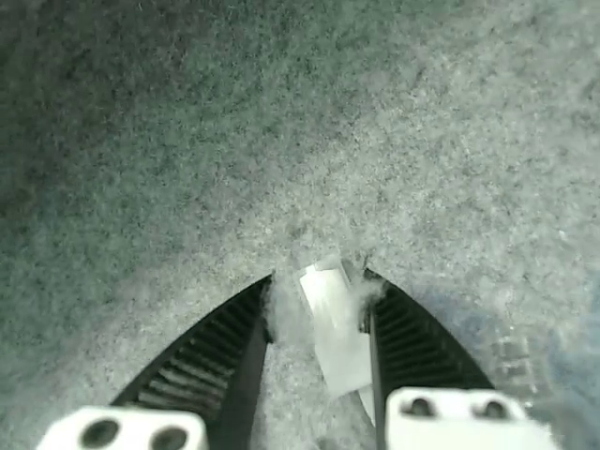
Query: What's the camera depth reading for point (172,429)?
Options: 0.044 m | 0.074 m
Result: 0.074 m
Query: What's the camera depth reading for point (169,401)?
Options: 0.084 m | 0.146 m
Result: 0.084 m
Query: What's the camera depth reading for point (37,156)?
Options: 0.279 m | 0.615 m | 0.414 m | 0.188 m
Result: 0.188 m
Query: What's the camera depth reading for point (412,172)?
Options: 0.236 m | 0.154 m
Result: 0.154 m
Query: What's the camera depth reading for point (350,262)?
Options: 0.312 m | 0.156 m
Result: 0.156 m
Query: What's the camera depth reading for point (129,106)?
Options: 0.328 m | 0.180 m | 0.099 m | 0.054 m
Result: 0.180 m
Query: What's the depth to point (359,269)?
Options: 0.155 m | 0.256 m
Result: 0.155 m
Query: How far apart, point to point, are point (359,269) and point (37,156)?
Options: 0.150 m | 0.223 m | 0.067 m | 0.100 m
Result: 0.150 m
